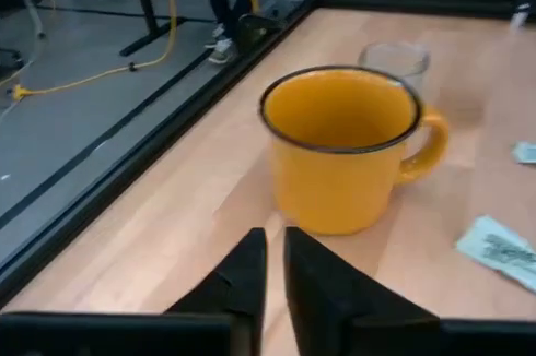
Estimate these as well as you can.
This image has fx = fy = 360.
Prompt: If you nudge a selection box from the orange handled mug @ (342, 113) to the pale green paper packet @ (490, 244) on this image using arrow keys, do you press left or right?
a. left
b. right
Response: b

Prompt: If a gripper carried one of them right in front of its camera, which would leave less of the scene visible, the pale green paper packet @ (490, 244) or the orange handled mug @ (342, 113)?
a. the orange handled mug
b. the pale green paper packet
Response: a

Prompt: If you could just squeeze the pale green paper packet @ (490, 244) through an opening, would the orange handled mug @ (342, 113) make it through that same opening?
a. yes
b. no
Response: b

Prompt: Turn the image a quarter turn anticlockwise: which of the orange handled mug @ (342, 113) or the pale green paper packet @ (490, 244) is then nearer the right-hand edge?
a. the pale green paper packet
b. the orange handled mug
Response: a

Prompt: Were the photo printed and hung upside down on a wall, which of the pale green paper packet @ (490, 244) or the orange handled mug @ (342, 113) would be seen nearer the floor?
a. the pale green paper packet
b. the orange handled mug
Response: b

